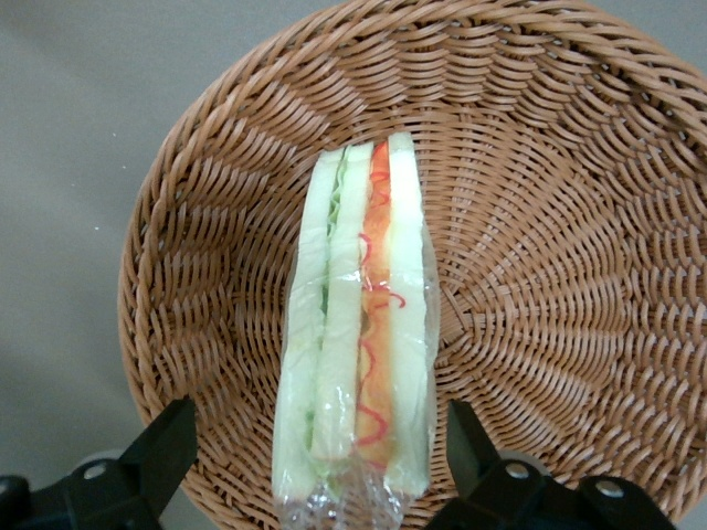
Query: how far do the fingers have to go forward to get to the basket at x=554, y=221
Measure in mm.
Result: About 67 mm along the axis.
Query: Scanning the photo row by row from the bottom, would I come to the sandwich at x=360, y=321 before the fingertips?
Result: No.
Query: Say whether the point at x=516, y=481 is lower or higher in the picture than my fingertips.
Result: In the picture, the point at x=516, y=481 appears lower than the fingertips.
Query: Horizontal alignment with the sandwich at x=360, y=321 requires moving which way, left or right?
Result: Should be right.
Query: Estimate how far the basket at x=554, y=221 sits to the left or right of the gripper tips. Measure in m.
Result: 0.11 m right to line up with the basket at x=554, y=221.
